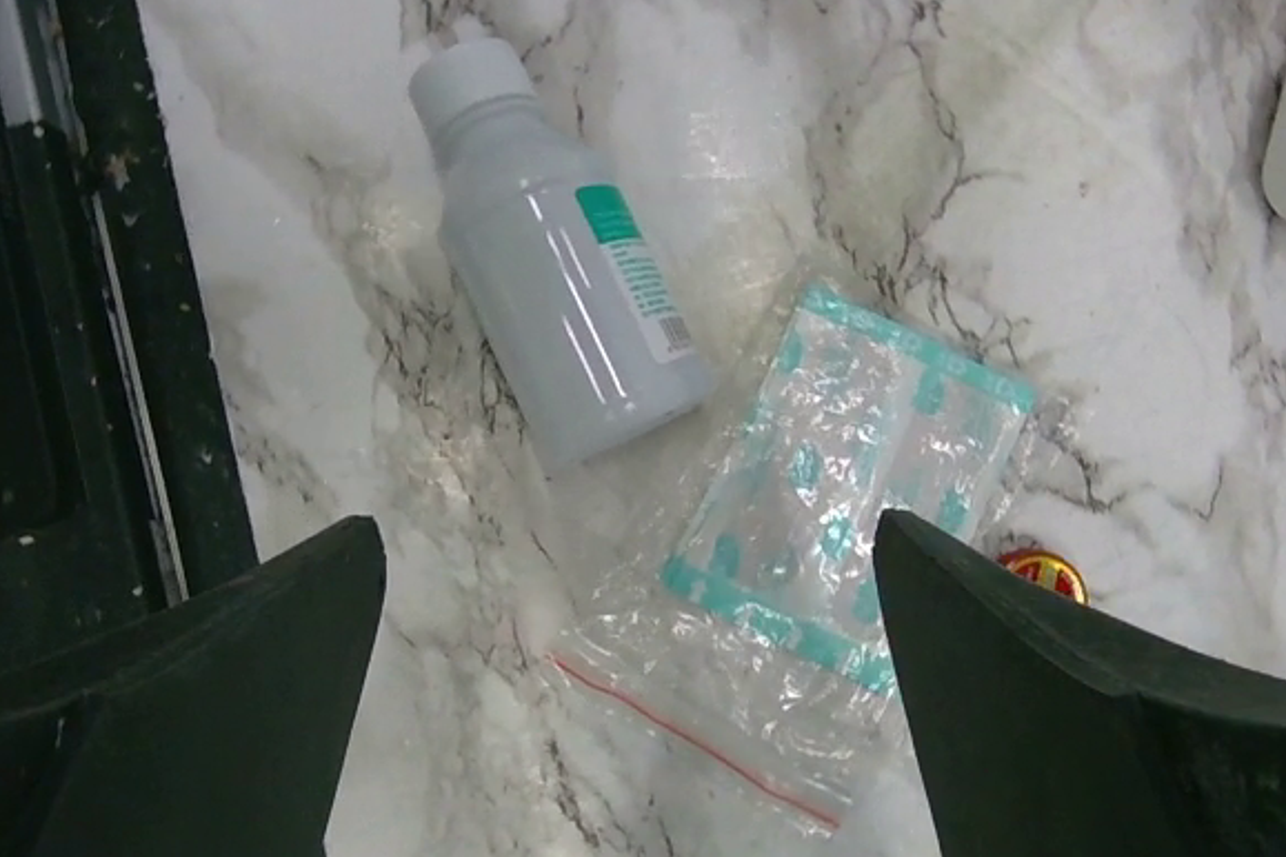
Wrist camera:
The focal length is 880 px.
Measured end to end, the translucent white plastic bottle @ [583, 325] is approximately ten centimetres.
The range from the camera to the translucent white plastic bottle @ [583, 325] is nineteen centimetres.
The width across the translucent white plastic bottle @ [583, 325] works out to four centimetres.
